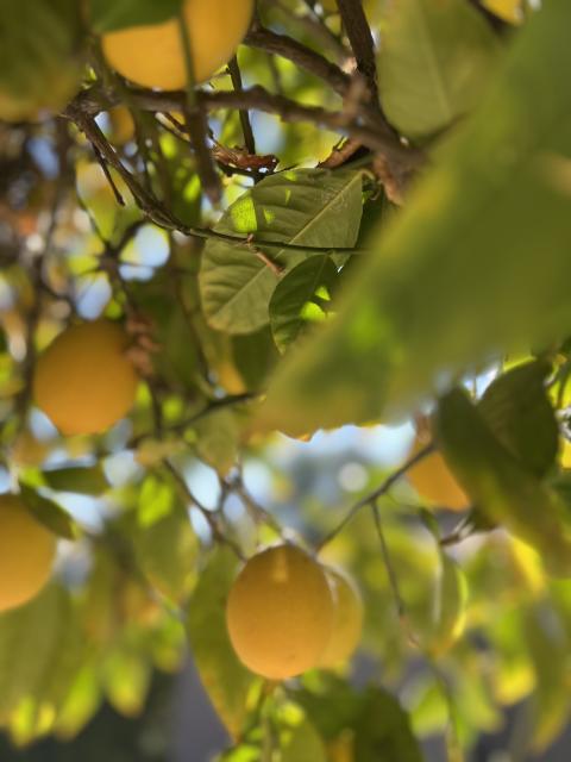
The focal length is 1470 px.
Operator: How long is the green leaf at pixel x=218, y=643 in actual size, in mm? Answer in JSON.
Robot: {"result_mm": 114}
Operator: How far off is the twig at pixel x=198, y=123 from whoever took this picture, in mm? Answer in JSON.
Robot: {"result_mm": 632}
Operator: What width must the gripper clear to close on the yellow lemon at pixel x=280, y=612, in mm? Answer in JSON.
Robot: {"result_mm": 59}
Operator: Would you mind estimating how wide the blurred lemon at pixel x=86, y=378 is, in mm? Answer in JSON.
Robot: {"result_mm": 63}
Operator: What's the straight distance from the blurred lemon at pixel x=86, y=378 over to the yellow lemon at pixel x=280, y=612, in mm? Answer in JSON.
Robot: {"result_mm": 199}
